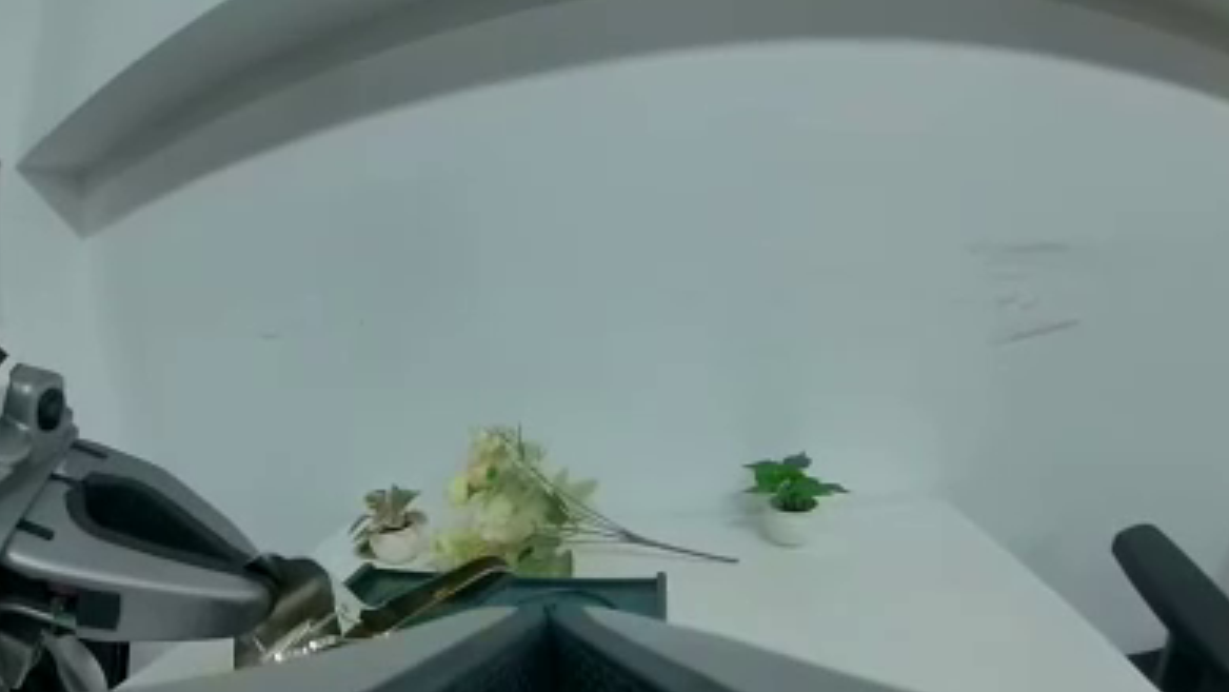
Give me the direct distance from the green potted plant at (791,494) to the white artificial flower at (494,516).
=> 305 mm
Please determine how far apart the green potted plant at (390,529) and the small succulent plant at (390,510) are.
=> 21 mm
